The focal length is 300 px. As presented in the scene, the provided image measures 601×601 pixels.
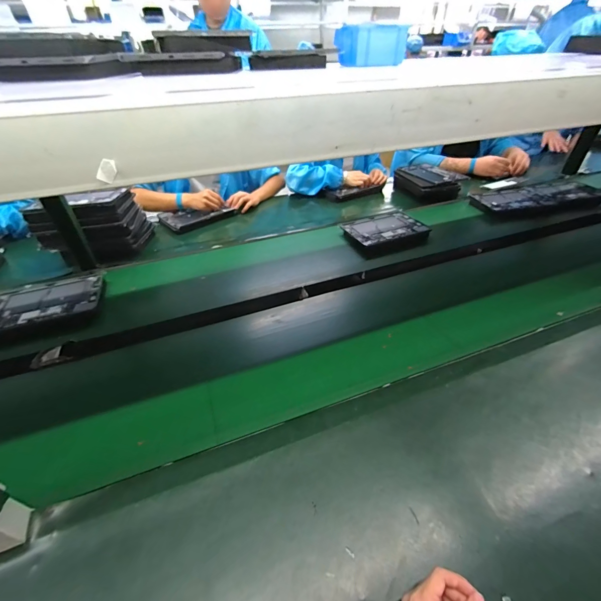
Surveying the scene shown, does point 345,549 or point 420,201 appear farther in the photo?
point 420,201

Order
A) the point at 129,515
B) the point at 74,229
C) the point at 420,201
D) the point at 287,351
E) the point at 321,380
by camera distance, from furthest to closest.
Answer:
the point at 420,201, the point at 74,229, the point at 287,351, the point at 321,380, the point at 129,515

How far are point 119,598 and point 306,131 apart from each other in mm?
552

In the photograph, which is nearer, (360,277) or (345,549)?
(345,549)

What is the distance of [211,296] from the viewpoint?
2.716 feet

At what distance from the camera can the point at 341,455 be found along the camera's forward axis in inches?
18.51

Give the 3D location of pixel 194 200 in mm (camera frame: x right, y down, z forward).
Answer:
(-402, -379, 1141)

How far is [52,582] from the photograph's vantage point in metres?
0.37

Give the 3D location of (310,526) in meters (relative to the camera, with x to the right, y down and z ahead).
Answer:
(0.013, 0.306, 0.409)

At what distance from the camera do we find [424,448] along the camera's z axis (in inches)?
18.96

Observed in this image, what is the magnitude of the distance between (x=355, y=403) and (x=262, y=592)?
285 mm

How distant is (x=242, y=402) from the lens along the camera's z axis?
1.800 ft

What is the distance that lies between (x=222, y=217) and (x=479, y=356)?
99.6 cm

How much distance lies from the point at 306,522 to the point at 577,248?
1286 millimetres

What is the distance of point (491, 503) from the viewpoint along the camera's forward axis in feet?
1.41

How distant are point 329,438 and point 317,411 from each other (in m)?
0.05

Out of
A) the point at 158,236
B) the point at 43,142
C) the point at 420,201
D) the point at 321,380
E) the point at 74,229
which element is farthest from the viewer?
the point at 420,201

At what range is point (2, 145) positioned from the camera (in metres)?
0.19

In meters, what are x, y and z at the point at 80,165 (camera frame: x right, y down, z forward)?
(-0.151, -0.093, 0.207)

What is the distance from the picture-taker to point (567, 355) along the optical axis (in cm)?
61.3

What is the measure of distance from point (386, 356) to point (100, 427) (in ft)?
1.77

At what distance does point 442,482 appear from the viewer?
449 millimetres
